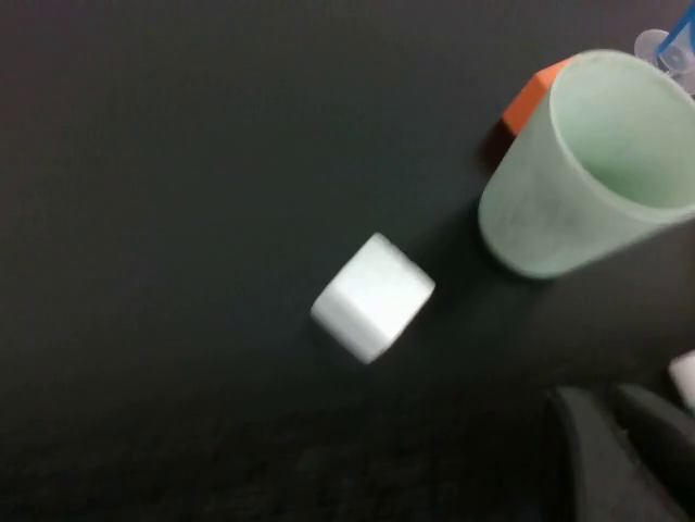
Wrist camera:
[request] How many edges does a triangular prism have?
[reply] Nine edges
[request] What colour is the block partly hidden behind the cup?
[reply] The block behind the cup is orange.
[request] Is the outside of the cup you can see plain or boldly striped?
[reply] Plain, without bold stripes
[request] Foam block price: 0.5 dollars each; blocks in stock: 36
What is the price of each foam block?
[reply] 0.5 dollars
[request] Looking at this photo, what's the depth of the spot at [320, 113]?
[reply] The spot at [320, 113] sits about 14.0 inches away.
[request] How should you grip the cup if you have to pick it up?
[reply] Gently, without squeezing it hard
